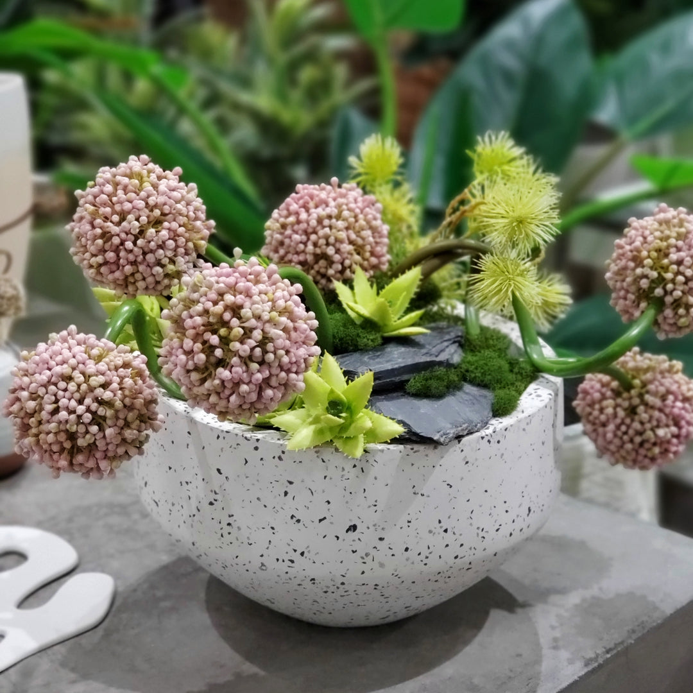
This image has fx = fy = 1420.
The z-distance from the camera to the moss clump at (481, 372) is 77.5 cm.
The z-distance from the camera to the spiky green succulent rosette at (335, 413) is 71.0 cm.
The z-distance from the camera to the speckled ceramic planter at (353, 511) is 71.7 cm.
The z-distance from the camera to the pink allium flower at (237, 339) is 65.2 cm.
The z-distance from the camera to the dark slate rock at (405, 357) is 77.0 cm.
